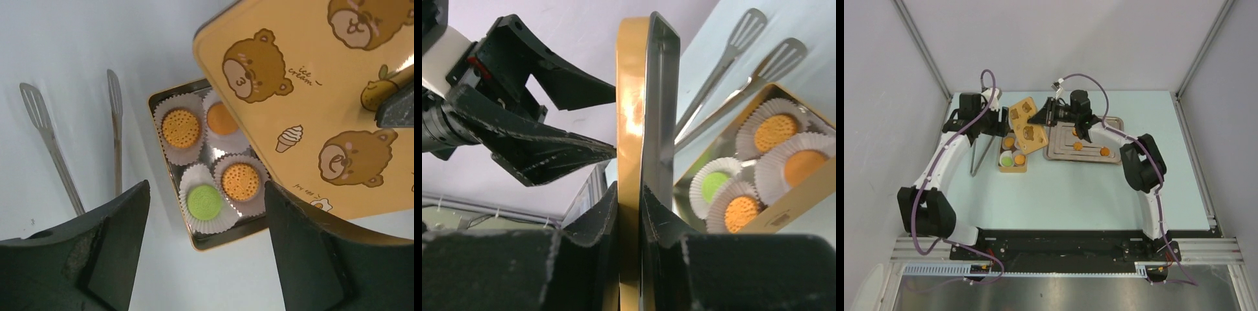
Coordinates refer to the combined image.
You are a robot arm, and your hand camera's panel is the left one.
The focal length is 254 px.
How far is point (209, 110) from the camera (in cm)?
31.8
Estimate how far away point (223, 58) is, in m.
0.150
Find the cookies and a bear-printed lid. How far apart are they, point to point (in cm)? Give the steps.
Cookies: pixel (181, 127), depth ≈ 32.3 cm
Bear-printed lid: pixel (304, 97), depth ≈ 15.1 cm
Difference across the image ≈ 9.3 cm
Depth difference = 32.3 - 15.1 = 17.2 cm
Straight-line distance = √(difference across the image² + depth difference²) = √(9.3² + 17.2²) = 19.6 cm
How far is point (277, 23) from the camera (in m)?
0.128
